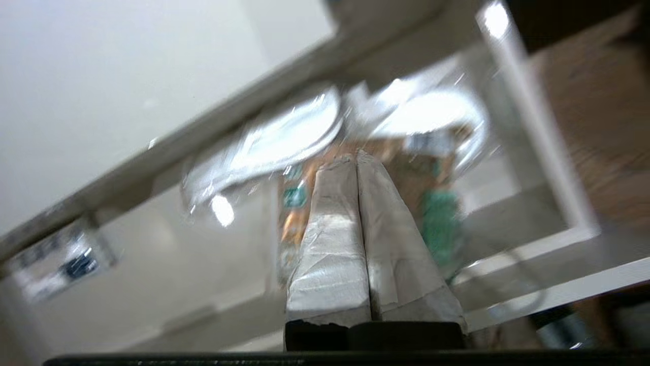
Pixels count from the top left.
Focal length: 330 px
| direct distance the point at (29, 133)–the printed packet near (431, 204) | 17.0 in |
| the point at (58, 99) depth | 12.6 in |
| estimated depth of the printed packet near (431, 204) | 14.2 in |
